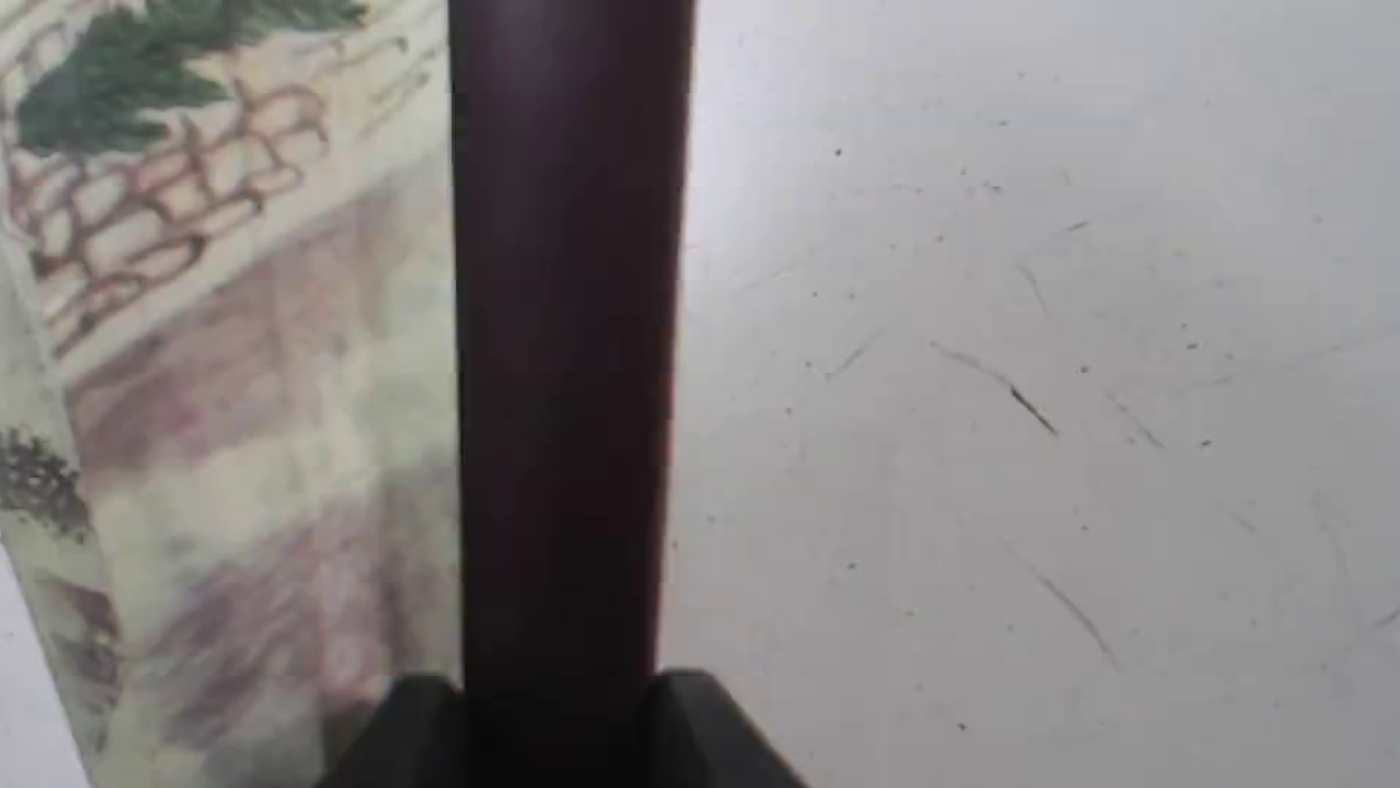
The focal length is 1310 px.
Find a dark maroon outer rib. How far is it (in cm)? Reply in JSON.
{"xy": [573, 67], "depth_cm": 8.6}
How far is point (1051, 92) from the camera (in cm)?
20.8
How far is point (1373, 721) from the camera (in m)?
0.179
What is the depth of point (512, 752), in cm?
9.7
